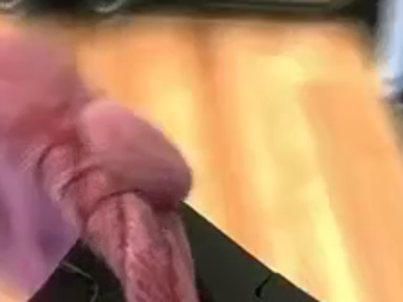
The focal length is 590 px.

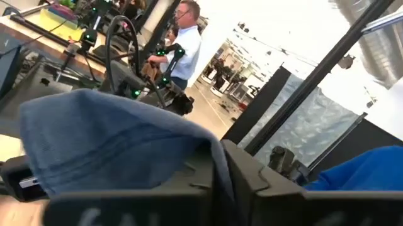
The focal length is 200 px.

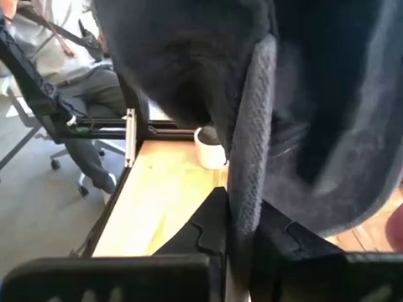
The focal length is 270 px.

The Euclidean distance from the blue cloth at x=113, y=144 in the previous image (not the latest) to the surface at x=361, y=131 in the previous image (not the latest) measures 245.2 cm.
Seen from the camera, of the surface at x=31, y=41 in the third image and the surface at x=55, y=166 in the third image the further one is the surface at x=55, y=166 in the third image.
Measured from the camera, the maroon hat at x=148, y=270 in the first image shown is 7.6 cm away.
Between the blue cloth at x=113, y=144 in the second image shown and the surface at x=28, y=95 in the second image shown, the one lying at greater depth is the surface at x=28, y=95 in the second image shown.
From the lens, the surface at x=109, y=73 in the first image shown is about 59.6 cm away.
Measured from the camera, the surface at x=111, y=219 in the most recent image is 61.5 cm away.
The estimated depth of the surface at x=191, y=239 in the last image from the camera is 6.5 cm.
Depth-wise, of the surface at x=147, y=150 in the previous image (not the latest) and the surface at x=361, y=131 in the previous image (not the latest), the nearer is the surface at x=147, y=150 in the previous image (not the latest).
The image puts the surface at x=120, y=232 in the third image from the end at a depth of 8.5 cm.
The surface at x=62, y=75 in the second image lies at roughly 200.1 cm from the camera.
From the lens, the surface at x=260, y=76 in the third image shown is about 7.4 cm away.
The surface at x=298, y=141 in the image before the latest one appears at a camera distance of 232.5 cm.
